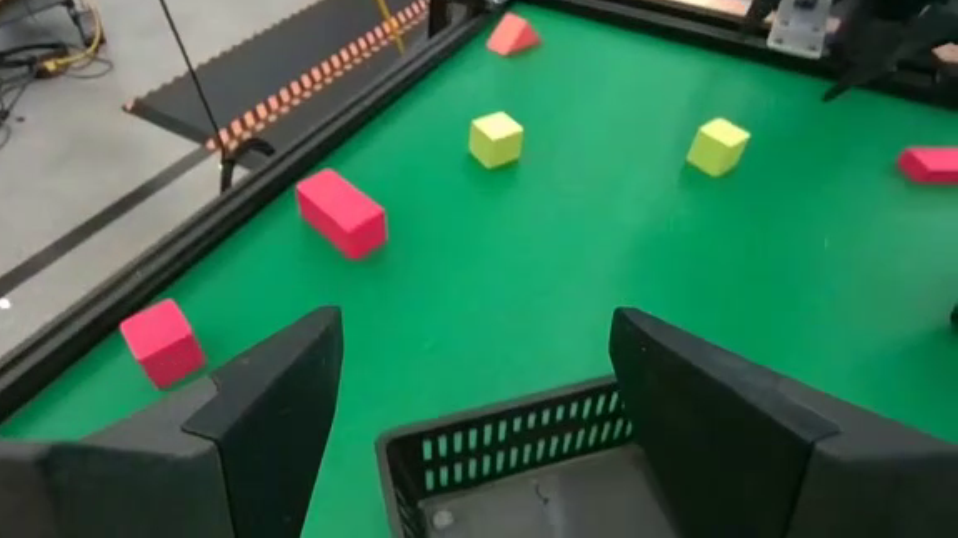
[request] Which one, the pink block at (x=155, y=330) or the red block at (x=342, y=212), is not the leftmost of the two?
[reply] The red block
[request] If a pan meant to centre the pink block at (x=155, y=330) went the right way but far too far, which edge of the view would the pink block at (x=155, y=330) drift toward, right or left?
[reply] Right
